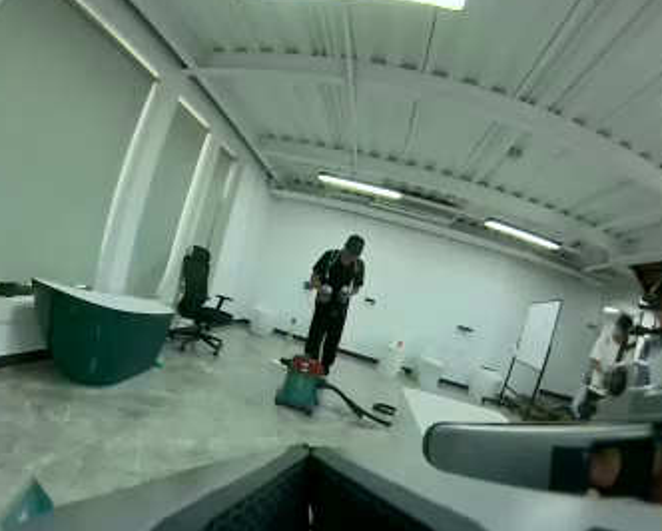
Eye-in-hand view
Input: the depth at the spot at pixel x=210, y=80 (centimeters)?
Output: approx. 276.4 cm
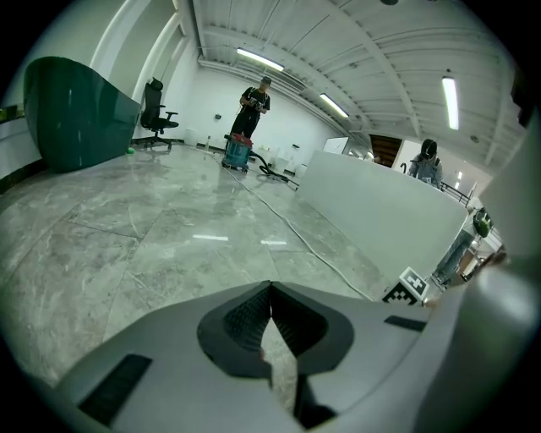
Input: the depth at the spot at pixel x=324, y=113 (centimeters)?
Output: approx. 372.2 cm
